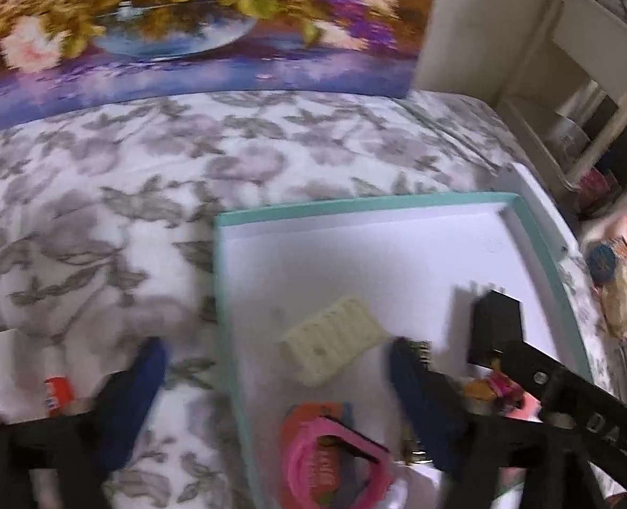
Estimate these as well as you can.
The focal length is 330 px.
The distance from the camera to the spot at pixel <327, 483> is 14 cm.
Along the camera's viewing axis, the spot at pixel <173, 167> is 25 cm out.
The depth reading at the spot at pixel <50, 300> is 17 cm.
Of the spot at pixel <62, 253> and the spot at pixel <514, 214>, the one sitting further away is the spot at pixel <514, 214>.
